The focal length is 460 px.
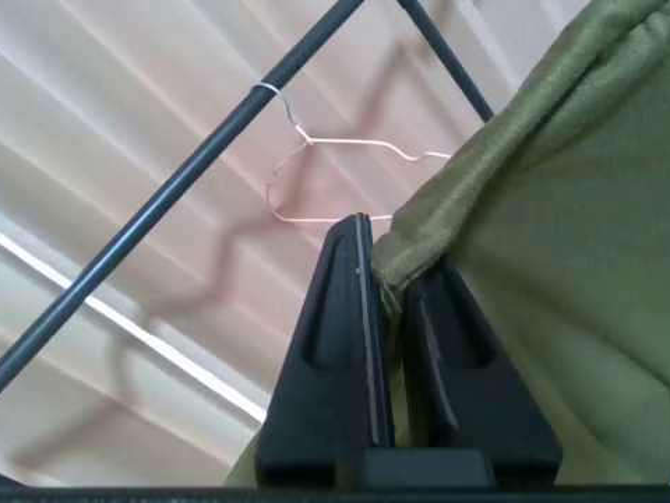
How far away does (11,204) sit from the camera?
59.7 centimetres

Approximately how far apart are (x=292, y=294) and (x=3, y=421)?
43.2 cm

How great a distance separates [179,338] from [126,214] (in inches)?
7.86

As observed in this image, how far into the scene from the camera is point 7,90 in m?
0.579

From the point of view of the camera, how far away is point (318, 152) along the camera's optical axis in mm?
766

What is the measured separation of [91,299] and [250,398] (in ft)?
0.976

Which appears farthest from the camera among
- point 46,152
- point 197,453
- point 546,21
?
point 546,21

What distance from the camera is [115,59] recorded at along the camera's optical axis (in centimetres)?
62.4

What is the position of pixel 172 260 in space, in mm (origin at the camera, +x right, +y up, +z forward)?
(-247, -14, 702)

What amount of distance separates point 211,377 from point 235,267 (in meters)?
0.180

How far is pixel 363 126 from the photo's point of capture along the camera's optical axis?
804 mm

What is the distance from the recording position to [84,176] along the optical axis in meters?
0.639

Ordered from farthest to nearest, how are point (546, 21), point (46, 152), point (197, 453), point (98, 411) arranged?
point (546, 21)
point (197, 453)
point (98, 411)
point (46, 152)

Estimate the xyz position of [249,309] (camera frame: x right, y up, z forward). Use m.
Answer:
(-0.145, -0.098, 0.780)

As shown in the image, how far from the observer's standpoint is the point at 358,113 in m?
0.796

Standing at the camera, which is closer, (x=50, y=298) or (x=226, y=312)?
(x=50, y=298)

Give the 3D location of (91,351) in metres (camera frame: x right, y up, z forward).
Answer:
(-0.343, -0.141, 0.651)

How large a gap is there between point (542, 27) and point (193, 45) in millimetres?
711

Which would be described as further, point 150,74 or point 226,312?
point 226,312

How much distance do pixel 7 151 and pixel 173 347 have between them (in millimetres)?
342

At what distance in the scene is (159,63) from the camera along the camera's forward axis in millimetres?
646

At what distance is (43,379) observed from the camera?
65.3cm

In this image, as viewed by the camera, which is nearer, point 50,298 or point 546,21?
point 50,298
